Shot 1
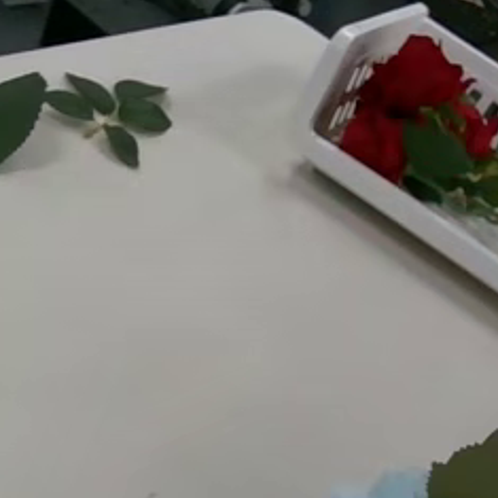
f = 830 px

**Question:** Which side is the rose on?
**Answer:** right

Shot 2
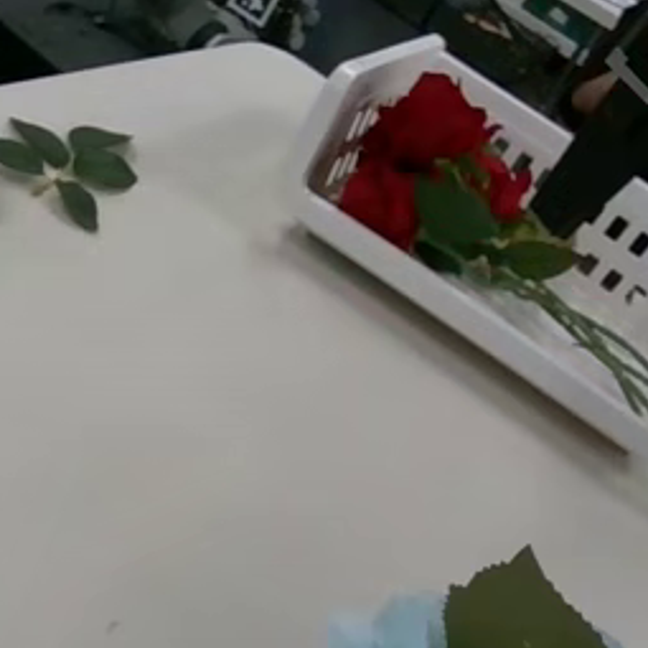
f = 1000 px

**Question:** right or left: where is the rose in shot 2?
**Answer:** right

